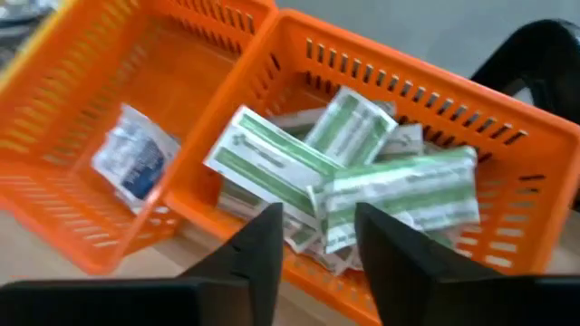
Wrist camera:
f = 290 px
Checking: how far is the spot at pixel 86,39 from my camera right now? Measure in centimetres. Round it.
About 18 cm.

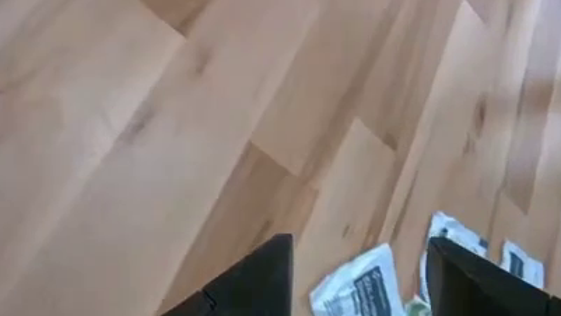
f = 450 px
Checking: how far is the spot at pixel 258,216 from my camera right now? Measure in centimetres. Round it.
About 19 cm.

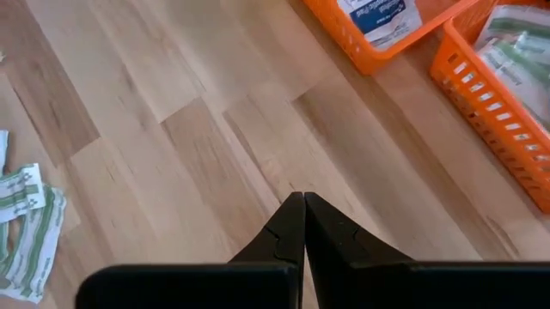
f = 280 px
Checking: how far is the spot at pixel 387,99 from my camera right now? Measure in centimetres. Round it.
About 20 cm.

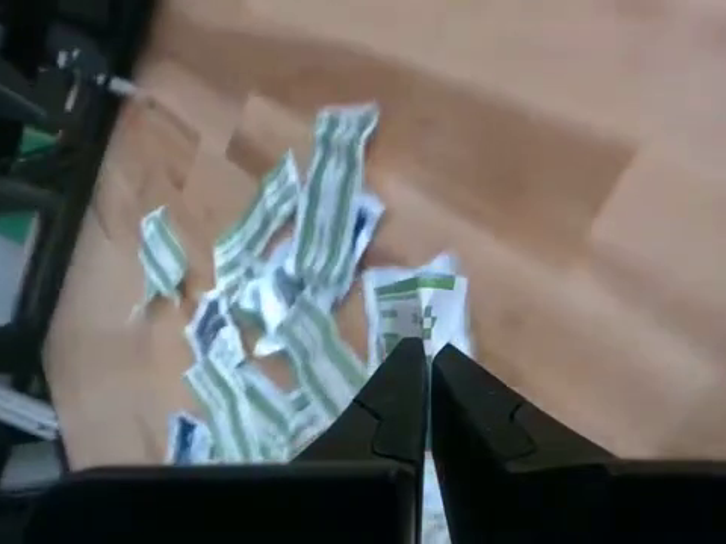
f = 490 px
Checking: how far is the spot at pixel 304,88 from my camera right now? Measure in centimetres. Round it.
About 27 cm.

